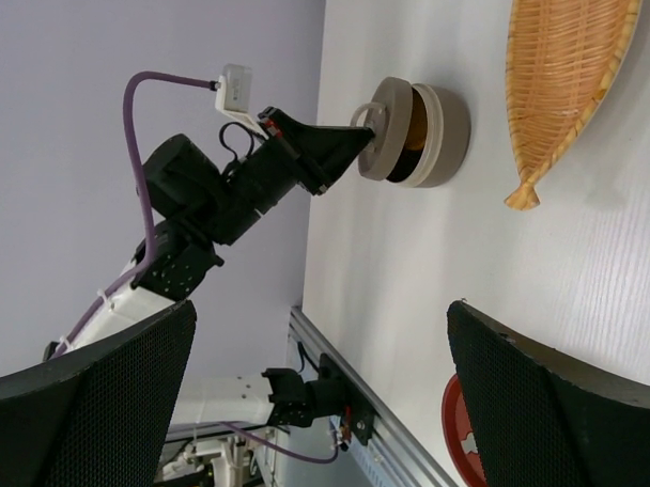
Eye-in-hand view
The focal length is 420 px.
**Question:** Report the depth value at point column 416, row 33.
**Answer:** About 53.1 centimetres.

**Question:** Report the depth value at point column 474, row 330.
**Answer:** About 12.3 centimetres.

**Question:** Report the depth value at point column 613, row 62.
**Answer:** About 27.6 centimetres.

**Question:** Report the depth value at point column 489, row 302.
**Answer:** About 42.3 centimetres.

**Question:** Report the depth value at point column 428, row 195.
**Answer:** About 51.3 centimetres.

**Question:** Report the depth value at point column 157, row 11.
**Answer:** About 74.9 centimetres.

